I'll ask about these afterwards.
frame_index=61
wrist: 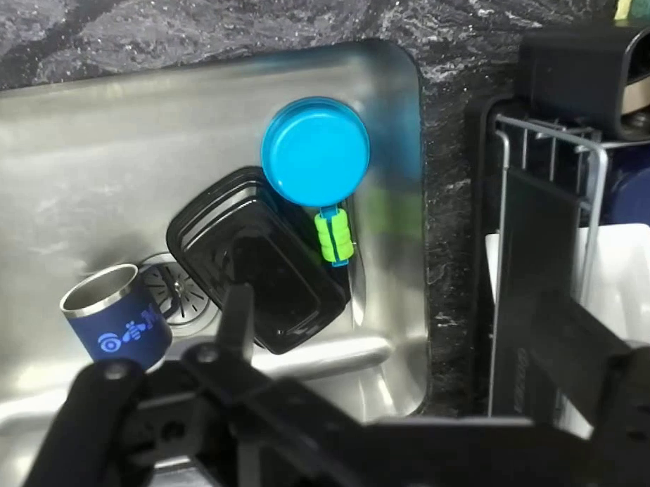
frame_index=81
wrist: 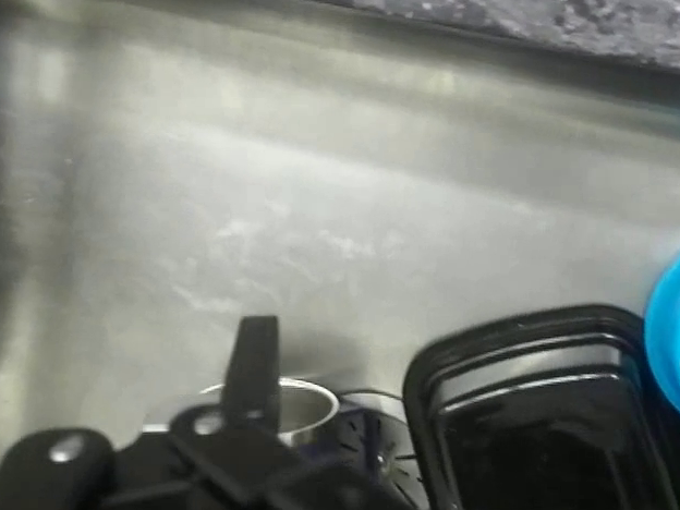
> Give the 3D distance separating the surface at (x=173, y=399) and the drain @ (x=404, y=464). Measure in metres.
0.145m or so.
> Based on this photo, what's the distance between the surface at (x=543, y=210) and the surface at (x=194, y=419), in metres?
About 0.335m apart.
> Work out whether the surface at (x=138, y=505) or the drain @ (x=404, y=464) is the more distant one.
The drain @ (x=404, y=464), it's more distant.
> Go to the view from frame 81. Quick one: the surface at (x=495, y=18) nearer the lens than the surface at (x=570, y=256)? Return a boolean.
true
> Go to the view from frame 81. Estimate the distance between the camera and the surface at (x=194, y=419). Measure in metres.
0.115m, roughly.
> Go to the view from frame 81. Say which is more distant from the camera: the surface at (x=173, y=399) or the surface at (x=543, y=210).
I think the surface at (x=173, y=399).
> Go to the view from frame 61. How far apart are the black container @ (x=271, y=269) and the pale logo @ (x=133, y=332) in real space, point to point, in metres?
0.162m
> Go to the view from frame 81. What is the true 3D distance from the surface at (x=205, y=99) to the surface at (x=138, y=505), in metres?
It comes to 0.358m.
